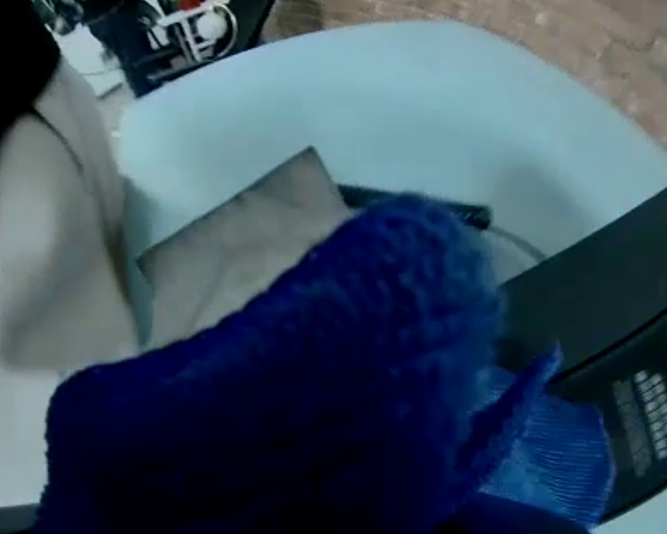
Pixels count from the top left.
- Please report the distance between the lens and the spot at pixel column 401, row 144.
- 0.219 metres
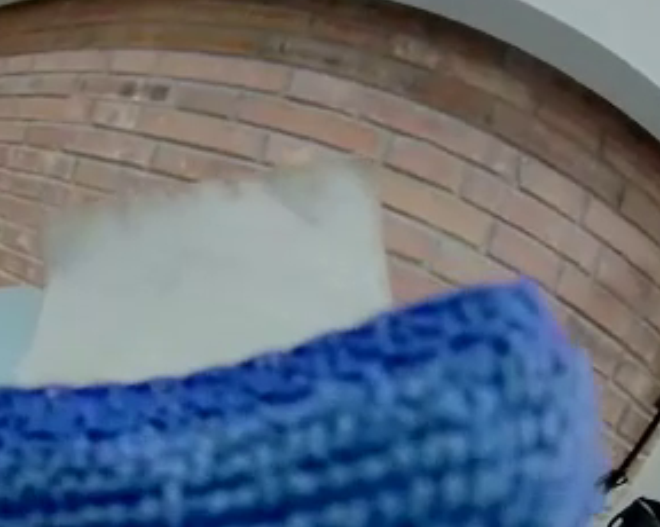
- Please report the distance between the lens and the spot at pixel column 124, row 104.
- 0.599 metres
